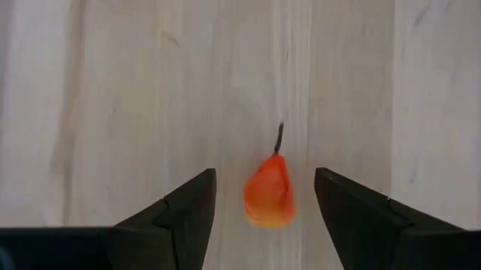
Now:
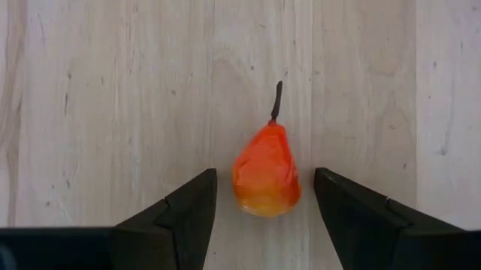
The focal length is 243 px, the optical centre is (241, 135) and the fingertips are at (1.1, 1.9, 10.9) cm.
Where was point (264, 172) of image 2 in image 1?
[267, 194]
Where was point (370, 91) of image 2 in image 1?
[354, 127]
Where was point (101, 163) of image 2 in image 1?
[138, 178]
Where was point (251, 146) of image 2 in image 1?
[258, 173]
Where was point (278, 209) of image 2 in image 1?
[278, 224]
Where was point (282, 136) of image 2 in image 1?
[282, 166]
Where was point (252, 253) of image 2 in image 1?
[256, 260]
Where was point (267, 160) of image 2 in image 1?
[270, 185]
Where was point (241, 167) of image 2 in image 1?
[250, 189]
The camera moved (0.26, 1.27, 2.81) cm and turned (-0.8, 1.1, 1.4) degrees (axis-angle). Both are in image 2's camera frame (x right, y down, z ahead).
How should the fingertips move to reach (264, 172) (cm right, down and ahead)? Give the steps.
In image 1: (267, 194)
Lens distortion: small
Without the rotation = (267, 194) rotated by (0.8, -1.1, -1.4) degrees = (264, 190)
Parallax in y = 190 - 172 = 18 px
Pixels from centre = 190 - 135 = 55 px
Depth = (focal length * move down - pixels from centre * move ahead) / parallax = (243 * 1.27 - 55 * 2.81) / 18 = (308.61 - 154.55) / 18 = 154.06 / 18 = 8.6 cm
Right of the camera = (x - centre x) * depth / focal length = (264 - 241) * 8.6 / 243 = 0.8 cm
Down from the camera = (y - centre y) * depth / focal length = (172 - 135) * 8.6 / 243 = 1.3 cm
From the fingertips = (right, down, depth) - fingertips = (0.8, 1.3, 8.6) - (1.1, 1.9, 10.9) = (-0.3, -0.6, -2.3) cm
Between the fingers? maybe
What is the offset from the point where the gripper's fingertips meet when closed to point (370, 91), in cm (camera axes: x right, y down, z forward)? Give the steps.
In image 1: (354, 127)
Lens distortion: small
Without the rotation = (354, 127) rotated by (0.8, -1.1, -1.4) degrees = (348, 121)
Parallax in y = 121 - 91 = 30 px
Pixels from centre = 121 - 135 = -14 px
Depth = (focal length * move down - pixels from centre * move ahead) / parallax = (243 * 1.27 - (-14) * 2.81) / 30 = (308.61 - (-39.34)) / 30 = 347.95 / 30 = 11.6 cm
Right of the camera = (x - centre x) * depth / focal length = (370 - 241) * 11.6 / 243 = 6.2 cm
Down from the camera = (y - centre y) * depth / focal length = (91 - 135) * 11.6 / 243 = -2.1 cm
From the fingertips = (right, down, depth) - fingertips = (6.2, -2.1, 11.6) - (1.1, 1.9, 10.9) = (5.1, -4.0, 0.7) cm
Between the fingers? no
